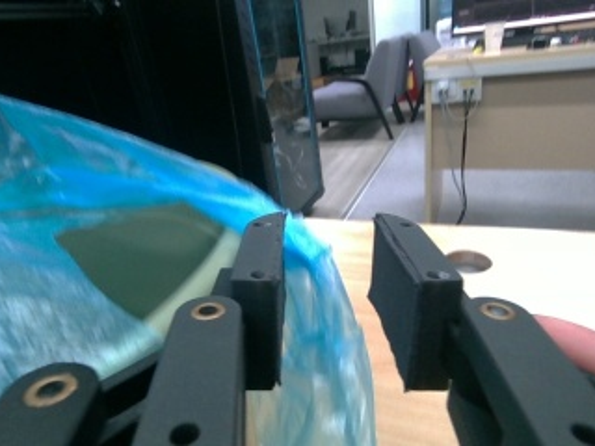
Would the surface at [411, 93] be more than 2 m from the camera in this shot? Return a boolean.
true
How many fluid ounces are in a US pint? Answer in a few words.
16 US fluid ounces
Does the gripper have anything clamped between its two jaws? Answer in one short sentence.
No, the jaws are apart with nothing clamped between them, though blue plastic is right by the left one.
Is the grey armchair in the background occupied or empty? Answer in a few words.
It's empty
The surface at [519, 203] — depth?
around 1.96 m
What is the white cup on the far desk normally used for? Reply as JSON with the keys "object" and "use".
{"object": "white cup", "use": "holding drinks"}
